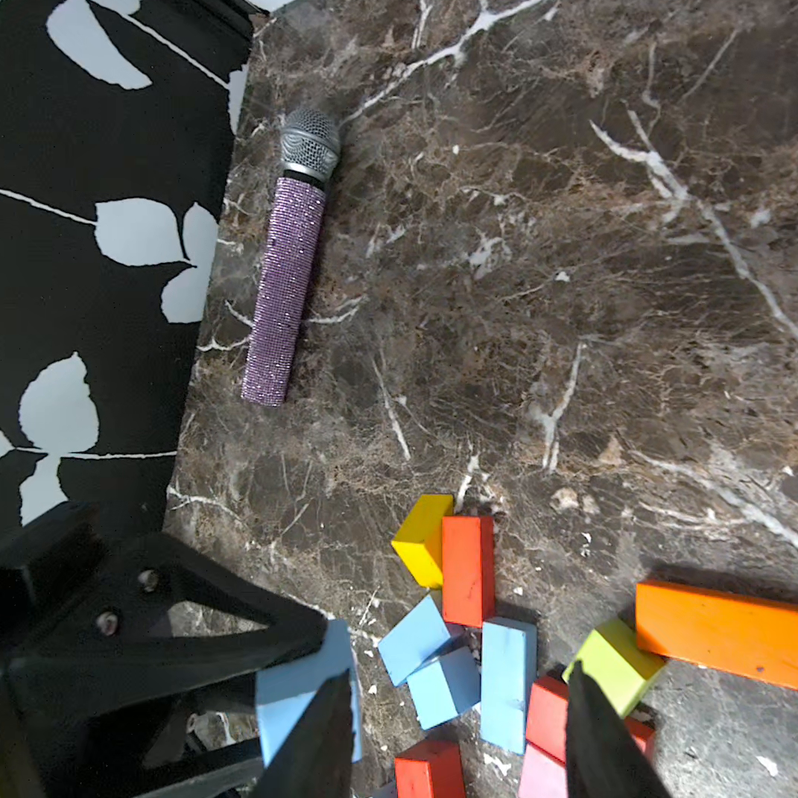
Prompt: Splitting the picture with one vertical line so the red block at 469,597 and the glittery purple microphone at 311,131 land on different sides, which side gets the glittery purple microphone at 311,131: right or left?
Response: left

Prompt: If the robot exchanged the positions of the blue cube at 510,637 and the glittery purple microphone at 311,131, would the blue cube at 510,637 appear on the right or left of the glittery purple microphone at 311,131?
Response: left

Prompt: If a second camera were placed far out along the first camera's view direction, facing back at it, which object would it see as more distant, the glittery purple microphone at 311,131 or the blue cube at 510,637?
Response: the blue cube

